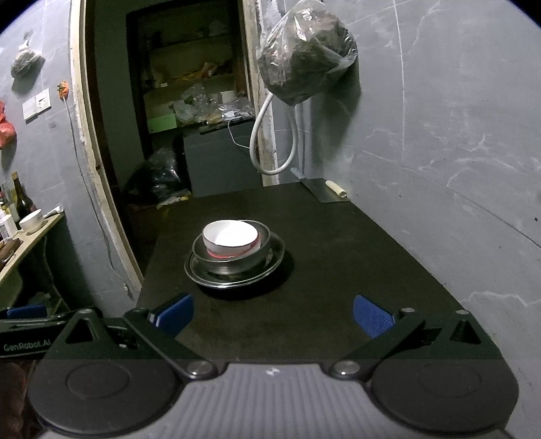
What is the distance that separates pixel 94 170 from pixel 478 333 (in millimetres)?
1139

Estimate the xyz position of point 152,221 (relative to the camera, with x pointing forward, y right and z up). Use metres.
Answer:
(1.785, -0.961, 0.103)

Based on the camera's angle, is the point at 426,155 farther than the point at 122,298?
No

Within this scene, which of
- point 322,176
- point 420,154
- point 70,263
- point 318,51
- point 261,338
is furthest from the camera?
point 70,263

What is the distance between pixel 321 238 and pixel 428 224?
0.670ft

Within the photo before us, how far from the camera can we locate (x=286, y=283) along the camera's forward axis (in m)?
0.376

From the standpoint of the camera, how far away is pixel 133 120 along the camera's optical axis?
1677mm

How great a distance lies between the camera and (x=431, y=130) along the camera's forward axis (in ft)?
0.960

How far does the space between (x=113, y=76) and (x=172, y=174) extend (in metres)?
0.985

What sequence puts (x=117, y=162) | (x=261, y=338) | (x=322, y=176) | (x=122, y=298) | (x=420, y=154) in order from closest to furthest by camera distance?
(x=261, y=338) < (x=420, y=154) < (x=322, y=176) < (x=122, y=298) < (x=117, y=162)

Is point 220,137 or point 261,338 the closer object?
point 261,338

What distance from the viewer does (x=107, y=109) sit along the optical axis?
139.7 cm

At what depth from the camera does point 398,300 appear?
31.5 cm

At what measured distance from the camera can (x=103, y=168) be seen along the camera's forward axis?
0.857m

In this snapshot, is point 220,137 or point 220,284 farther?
point 220,137

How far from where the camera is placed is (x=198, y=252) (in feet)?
1.230

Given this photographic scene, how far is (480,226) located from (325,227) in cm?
31.4

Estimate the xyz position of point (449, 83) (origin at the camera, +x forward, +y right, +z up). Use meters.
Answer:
(0.226, 0.230, 0.202)

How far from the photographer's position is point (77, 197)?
81.7 cm

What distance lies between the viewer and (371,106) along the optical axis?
0.425 metres

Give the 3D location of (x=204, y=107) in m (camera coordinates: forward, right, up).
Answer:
(1.861, -0.599, 1.073)

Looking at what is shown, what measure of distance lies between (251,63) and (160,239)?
747 millimetres

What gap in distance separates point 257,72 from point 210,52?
1.304 metres
